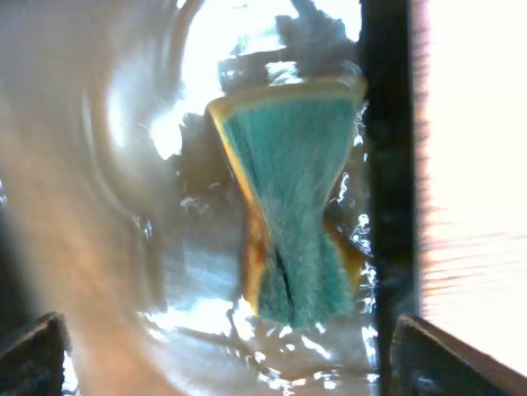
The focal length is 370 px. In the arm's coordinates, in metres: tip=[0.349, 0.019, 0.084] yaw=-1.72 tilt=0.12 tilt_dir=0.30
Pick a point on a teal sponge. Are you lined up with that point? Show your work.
Teal sponge: pixel (294, 200)
Where the gripper would land: (239, 213)
Gap right in the image ~ 0.023 m
Gap up in the image ~ 0.017 m
Image right, in the arm's axes = (cos(yaw), sin(yaw)) = (cos(-1.72), sin(-1.72)) = (-0.149, -0.989)
Image up, in the arm's axes = (-sin(yaw), cos(yaw)) = (0.989, -0.149)
Move = gap right * image right + gap up * image up = 0.023 * (-0.149, -0.989) + 0.017 * (0.989, -0.149) = (0.013, -0.025) m
New position = tip + move = (0.349, 0.019) + (0.013, -0.025) = (0.362, -0.006) m
Length of the move = sqrt(0.013**2 + (-0.025)**2) = 0.028 m
Lined up (within 0.02 m)? 0.028 >= 0.02, so no
